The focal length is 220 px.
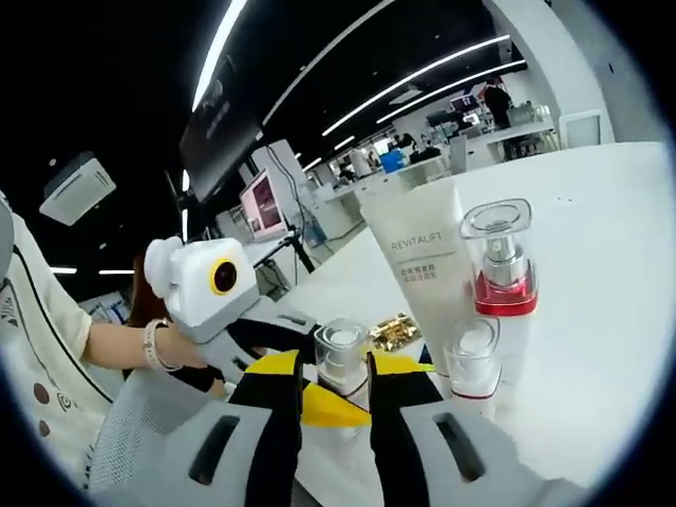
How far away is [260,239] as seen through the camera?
0.92m

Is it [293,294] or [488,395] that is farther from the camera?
[293,294]

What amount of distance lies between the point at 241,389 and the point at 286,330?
103 millimetres

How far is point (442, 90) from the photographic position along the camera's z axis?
11.607 ft

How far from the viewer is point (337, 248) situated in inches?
134.06

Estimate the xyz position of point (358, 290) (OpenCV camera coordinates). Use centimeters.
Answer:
(4.9, 7.5, 44.8)

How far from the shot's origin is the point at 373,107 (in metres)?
4.41

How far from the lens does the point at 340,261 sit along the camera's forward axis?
2.173 ft

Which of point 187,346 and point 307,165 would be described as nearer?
point 187,346

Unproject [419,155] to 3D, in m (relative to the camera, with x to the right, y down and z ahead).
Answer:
(0.983, -1.134, 2.275)

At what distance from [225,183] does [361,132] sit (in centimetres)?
491.2

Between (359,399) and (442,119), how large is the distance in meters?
5.44

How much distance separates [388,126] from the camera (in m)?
4.59

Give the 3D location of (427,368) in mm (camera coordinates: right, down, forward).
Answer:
(100, 123, 205)

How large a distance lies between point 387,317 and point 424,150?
2.47 m

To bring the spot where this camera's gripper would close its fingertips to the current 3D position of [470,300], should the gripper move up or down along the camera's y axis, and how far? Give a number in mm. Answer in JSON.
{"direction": "up", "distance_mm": 28}

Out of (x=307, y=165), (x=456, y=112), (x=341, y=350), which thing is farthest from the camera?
(x=307, y=165)

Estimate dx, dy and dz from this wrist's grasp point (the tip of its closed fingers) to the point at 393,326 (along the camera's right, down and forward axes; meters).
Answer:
(0.072, 0.048, 0.171)

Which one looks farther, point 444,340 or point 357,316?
point 357,316

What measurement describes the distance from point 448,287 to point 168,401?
33.7 centimetres

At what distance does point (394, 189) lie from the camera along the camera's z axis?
8.458 ft

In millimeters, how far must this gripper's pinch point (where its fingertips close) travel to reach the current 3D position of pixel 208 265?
109

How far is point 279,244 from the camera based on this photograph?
0.70m

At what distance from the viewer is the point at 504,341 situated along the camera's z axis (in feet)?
0.29

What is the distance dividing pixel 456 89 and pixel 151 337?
566.1 centimetres

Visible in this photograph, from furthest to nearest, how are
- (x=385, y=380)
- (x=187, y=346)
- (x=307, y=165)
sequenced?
(x=307, y=165) > (x=187, y=346) > (x=385, y=380)

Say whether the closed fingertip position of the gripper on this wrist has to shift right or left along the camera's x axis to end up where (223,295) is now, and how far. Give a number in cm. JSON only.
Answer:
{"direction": "left", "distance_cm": 9.2}
